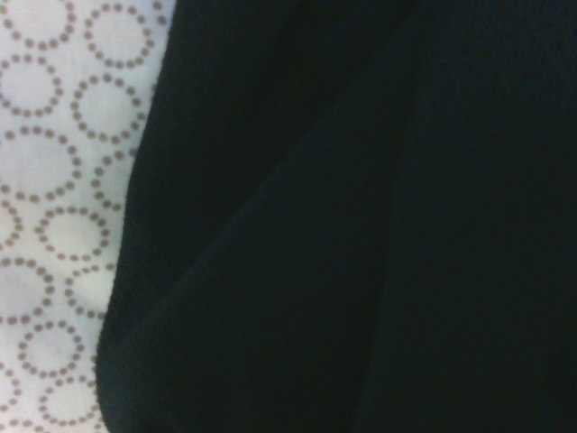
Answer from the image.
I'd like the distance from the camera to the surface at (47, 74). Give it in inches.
4
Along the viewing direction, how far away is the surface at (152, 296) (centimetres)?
12
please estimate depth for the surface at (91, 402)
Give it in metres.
0.13
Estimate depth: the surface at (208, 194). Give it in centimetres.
12
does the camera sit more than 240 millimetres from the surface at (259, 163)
No
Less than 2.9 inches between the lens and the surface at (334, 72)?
No
